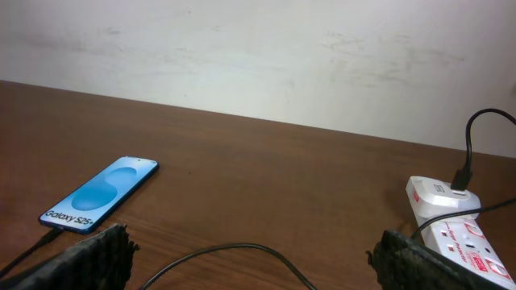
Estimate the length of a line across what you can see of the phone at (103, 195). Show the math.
Real size ≈ 15.9 cm
Endpoints: (59, 228), (153, 160)
Apparent size = √((153 − 59)² + (228 − 160)²) = 116 px
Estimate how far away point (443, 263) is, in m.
0.066
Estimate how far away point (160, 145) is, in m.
0.507
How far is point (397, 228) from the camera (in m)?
0.346
